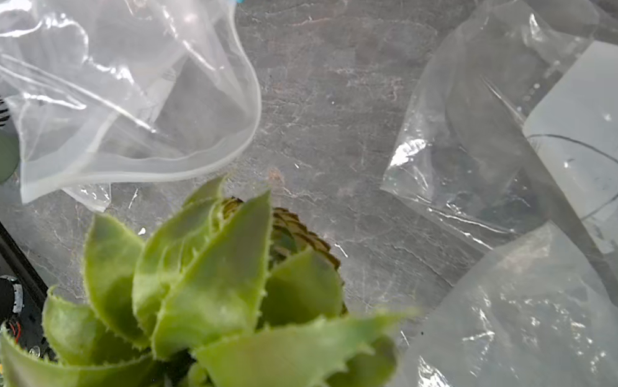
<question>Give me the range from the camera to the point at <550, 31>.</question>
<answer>13.8 inches</answer>
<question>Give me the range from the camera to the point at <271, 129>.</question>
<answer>18.1 inches</answer>
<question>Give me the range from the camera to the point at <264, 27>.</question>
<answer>19.6 inches</answer>
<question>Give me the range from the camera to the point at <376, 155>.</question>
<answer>16.6 inches</answer>
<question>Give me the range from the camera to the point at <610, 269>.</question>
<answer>14.1 inches</answer>
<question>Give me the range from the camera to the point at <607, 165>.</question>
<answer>12.9 inches</answer>
